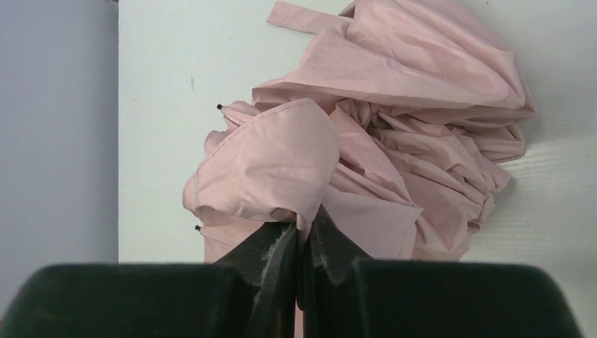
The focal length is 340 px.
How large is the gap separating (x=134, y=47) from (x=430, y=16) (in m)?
0.639

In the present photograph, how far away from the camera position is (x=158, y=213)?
605 millimetres

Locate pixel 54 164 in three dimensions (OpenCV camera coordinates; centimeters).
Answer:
(-47.5, -0.8, 66.1)

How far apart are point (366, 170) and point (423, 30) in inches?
4.55

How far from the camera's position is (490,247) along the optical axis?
10.98 inches

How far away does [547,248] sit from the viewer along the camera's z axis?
25.4 cm

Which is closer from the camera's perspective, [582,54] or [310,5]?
[582,54]

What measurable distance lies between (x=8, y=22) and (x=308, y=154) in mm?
808

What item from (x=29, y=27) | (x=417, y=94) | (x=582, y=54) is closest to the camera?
(x=417, y=94)

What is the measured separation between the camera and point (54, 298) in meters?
0.032

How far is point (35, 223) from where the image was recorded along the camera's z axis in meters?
0.626

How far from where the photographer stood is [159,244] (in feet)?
1.966

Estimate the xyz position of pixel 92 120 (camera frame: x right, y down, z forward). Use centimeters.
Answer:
(-44.1, -10.4, 72.4)

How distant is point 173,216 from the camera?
576mm

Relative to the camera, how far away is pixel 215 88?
52.3 centimetres

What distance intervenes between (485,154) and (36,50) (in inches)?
31.59

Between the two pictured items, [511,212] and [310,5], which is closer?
[511,212]

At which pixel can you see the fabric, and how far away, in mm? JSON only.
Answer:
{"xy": [415, 99], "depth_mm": 216}
